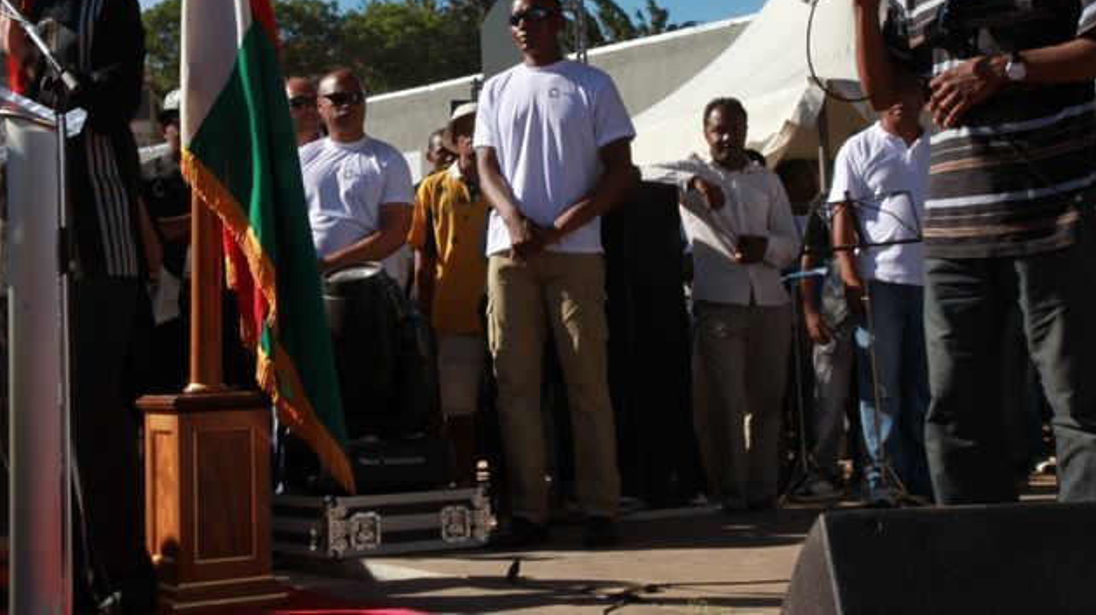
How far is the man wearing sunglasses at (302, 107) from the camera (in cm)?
825.8
